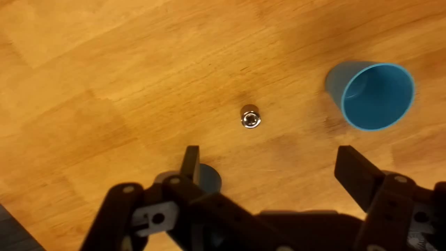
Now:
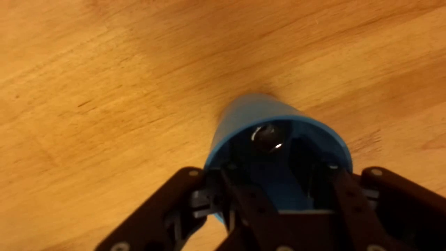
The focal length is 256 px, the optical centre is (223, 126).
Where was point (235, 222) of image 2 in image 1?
on the gripper
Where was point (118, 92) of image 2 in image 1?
[264, 62]
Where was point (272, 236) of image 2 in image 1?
on the gripper
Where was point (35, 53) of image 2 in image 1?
[224, 40]
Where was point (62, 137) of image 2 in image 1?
[228, 88]
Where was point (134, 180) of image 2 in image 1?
[263, 115]
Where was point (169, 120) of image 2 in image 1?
[290, 79]
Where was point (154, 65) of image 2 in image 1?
[287, 46]
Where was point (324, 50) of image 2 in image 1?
[387, 37]
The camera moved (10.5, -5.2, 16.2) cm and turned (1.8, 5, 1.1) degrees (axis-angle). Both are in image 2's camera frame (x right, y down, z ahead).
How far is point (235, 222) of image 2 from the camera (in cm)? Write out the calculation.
In image 1: it moves with the camera, so can't triangulate
Estimated depth ≈ 10.2 cm
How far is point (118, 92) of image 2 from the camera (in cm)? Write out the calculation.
In image 1: (264, 62)
Lens distortion: small
Corrected for the turn = (264, 62) rotated by (-1.8, -5, -1.1) degrees = (240, 71)
Parallax in x = 240 - 118 = 122 px
Pixels from centre = 240 - 223 = 17 px
Depth = (focal length × move right - pixels from centre × move ahead) / parallax = (256 × 10.5 - 17 × 16.2) / 122 = (2688 - 275.4) / 122 = 2412.6 / 122 = 19.8 cm
